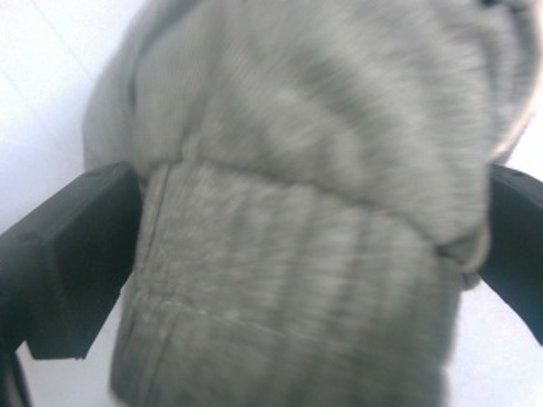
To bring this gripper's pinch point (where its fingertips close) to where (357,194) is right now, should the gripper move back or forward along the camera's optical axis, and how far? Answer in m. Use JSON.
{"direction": "back", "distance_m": 0.043}

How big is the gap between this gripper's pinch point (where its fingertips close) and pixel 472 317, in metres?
0.13

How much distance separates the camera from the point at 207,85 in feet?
0.23

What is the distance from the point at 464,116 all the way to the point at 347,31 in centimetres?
2.6

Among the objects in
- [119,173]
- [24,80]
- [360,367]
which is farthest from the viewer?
[24,80]

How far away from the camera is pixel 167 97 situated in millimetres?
75

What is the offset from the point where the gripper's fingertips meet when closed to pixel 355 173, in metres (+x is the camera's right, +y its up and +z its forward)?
(0.007, 0.001, -0.043)

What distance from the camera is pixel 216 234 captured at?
0.223 ft

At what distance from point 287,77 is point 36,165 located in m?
0.15

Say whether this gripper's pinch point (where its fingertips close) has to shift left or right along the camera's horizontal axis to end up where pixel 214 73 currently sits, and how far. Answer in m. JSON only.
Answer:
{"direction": "left", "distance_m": 0.019}

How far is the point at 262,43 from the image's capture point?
6.8 centimetres

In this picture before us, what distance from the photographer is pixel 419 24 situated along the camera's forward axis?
6.6 cm

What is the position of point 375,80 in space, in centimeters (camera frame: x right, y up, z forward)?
(1.9, 2.2, 6.5)

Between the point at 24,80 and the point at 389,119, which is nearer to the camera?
the point at 389,119

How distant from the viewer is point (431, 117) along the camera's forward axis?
65 mm

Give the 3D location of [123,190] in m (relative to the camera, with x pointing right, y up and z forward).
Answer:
(-0.033, 0.003, 0.083)

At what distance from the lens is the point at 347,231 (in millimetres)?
64

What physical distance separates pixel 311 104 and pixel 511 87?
39 mm

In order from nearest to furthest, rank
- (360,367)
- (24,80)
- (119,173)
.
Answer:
(360,367)
(119,173)
(24,80)

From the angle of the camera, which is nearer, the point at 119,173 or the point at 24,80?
the point at 119,173

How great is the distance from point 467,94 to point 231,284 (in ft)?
0.18

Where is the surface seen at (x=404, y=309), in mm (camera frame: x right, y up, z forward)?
(23, -19, 63)

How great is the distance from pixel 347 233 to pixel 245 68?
0.04 metres

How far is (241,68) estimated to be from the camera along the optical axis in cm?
6.9

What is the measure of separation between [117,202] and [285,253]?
0.04 m

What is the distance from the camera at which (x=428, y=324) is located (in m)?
0.07

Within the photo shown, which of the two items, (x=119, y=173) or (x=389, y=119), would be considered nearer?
(x=389, y=119)
